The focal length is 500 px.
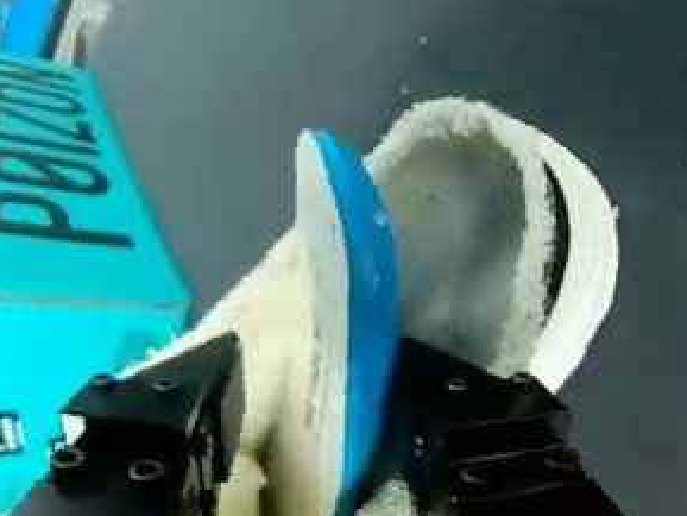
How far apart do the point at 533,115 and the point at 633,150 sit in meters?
0.037

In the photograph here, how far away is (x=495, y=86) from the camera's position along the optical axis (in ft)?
0.525

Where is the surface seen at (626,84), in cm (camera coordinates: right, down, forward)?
(8.6, -4.8, 12.8)

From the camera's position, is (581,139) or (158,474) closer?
(158,474)

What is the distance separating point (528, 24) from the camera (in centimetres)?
15.0

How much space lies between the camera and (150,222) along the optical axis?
339 millimetres

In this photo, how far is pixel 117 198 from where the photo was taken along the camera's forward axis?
1.111 ft

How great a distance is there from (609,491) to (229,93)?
0.898 ft

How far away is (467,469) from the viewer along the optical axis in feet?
0.241

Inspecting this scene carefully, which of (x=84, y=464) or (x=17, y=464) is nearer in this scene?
(x=84, y=464)

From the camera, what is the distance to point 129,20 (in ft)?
1.434

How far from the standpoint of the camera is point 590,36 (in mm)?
134

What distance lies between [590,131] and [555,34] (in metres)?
0.036

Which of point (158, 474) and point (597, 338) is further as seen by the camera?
point (597, 338)

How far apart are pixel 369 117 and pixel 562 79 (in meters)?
0.084

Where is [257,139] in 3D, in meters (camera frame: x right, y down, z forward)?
(-0.045, -0.062, 0.257)

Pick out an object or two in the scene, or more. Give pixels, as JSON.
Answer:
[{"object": "blue insole", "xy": [338, 288]}]

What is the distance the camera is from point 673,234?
120 millimetres
